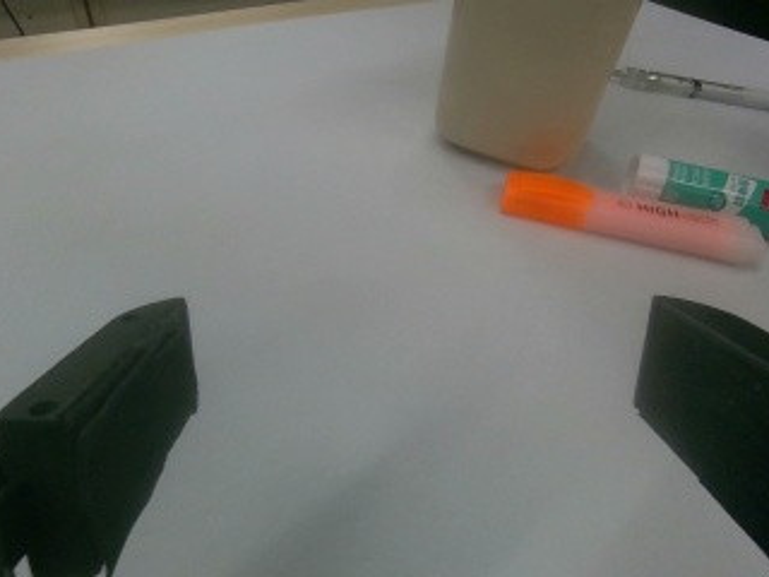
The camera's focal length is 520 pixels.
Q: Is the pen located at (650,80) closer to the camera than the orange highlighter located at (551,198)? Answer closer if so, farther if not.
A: Farther
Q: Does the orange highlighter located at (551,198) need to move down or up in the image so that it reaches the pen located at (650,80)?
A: Up
